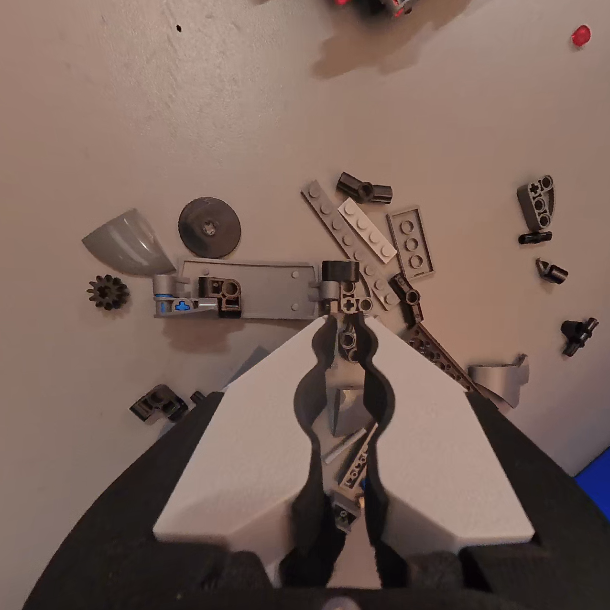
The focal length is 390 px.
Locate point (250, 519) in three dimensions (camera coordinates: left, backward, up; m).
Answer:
(0.009, -0.062, -0.037)

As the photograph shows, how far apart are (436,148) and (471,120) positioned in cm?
2.3

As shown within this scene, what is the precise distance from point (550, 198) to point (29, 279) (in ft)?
0.754

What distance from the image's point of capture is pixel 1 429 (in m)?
0.156

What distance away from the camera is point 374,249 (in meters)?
0.176

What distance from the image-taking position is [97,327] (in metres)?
0.162

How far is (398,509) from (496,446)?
0.026 m

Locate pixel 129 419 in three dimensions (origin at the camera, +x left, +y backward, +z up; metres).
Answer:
(0.071, -0.163, -0.049)

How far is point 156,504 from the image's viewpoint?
0.067 meters

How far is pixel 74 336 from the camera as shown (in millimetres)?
161

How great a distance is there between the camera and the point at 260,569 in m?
0.054

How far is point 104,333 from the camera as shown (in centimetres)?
16.3

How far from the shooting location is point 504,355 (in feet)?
0.614

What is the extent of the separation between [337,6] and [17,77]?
12.5 cm

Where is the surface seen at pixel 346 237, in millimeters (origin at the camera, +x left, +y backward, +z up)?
(-20, -172, 28)

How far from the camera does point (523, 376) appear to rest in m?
0.183
